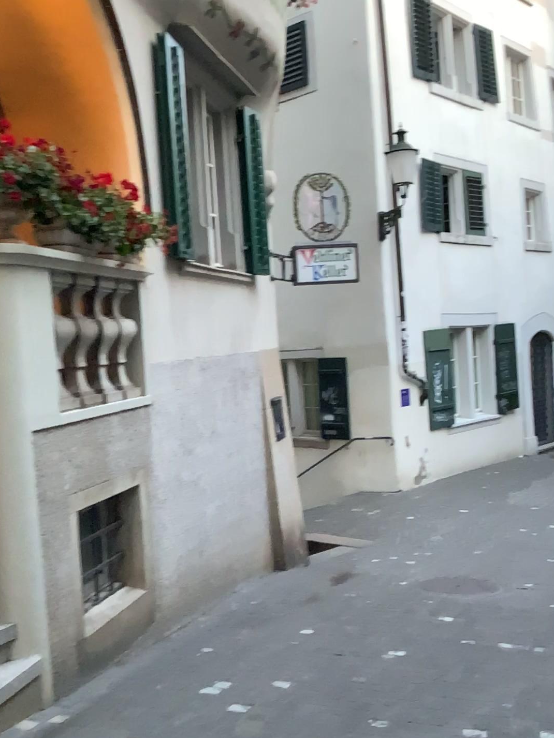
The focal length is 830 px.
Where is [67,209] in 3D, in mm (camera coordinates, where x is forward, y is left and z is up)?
(4360, 1110, 843)

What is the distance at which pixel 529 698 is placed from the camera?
13.6ft

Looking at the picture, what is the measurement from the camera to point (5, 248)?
3.99m

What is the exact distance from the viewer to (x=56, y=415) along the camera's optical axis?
429cm

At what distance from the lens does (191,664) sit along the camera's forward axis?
4.64 m

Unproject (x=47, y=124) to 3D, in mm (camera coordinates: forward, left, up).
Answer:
(4078, 1135, 1212)

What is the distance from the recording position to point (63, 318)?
471cm

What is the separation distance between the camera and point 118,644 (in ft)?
15.7

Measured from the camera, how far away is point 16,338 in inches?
157

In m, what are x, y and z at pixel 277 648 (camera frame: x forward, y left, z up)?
(4.93, 0.00, -1.66)

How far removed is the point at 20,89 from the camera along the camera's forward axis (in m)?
4.10

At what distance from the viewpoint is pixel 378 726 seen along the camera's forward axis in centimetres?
377
